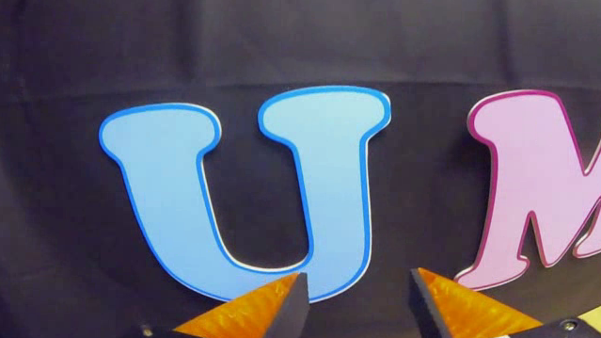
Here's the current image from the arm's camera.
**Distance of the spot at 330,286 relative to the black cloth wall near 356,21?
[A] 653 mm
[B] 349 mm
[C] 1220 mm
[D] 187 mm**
[B]

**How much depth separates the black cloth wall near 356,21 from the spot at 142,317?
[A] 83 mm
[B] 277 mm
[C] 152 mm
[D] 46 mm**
[C]

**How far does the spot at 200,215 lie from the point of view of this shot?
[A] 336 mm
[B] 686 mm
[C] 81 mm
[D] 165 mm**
[A]

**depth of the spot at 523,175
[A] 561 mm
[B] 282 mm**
[B]

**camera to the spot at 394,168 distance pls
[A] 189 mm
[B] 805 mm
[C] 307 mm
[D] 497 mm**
[C]

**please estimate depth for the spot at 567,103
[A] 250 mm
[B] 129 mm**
[A]

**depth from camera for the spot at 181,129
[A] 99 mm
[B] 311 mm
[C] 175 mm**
[B]

